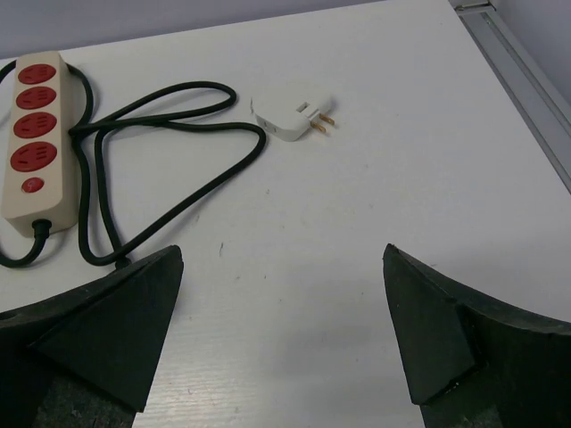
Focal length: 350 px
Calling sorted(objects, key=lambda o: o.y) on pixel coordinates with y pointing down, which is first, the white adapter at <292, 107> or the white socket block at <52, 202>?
The white adapter.
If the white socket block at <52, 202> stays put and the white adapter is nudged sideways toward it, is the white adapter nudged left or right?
Left.
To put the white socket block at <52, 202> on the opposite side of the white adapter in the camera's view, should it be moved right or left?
Right.
